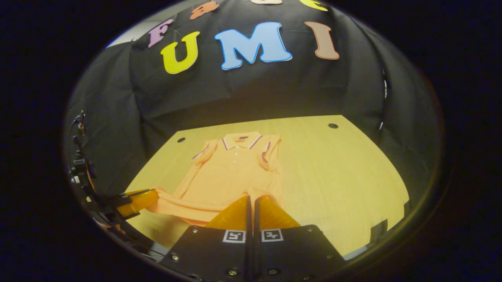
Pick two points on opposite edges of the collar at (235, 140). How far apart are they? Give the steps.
Physical size ≈ 15.5 cm
Edges: (223, 142), (258, 139)
Apparent size = sqrt((258 - 223)^2 + (142 - 139)^2) = 35 px
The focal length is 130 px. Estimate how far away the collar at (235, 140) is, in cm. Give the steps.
Distance = focal length * physical size / apparent size = 130 * 15.5 / 35 = 57.6 cm
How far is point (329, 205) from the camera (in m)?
0.232
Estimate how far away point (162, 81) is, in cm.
54.2
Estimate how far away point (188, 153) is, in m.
0.521
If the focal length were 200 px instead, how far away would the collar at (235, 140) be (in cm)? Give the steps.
Distance = focal length * physical size / apparent size = 200 * 15.5 / 35 = 88.6 cm
